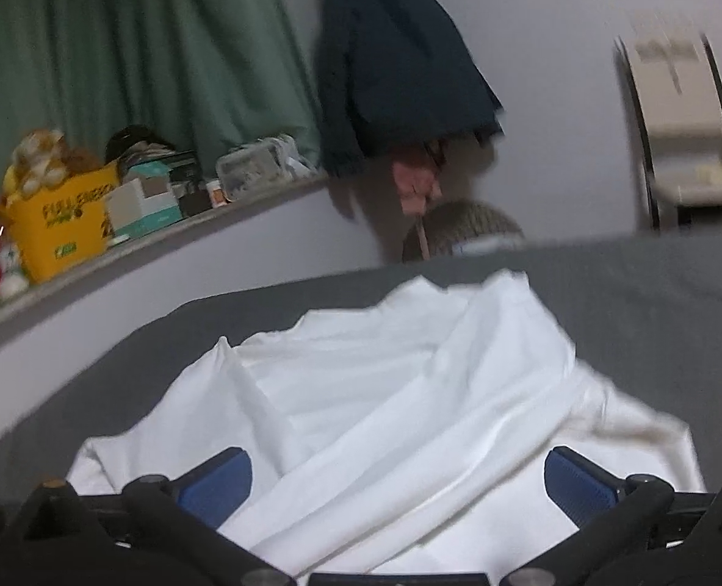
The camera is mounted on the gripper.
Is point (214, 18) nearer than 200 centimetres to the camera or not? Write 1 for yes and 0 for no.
1

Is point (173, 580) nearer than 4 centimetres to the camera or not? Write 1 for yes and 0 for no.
0

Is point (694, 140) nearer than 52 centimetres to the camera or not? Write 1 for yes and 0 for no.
0

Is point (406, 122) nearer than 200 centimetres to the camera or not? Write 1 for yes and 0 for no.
1

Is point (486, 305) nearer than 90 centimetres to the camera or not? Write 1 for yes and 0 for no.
1

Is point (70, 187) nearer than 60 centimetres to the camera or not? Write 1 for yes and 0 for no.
0

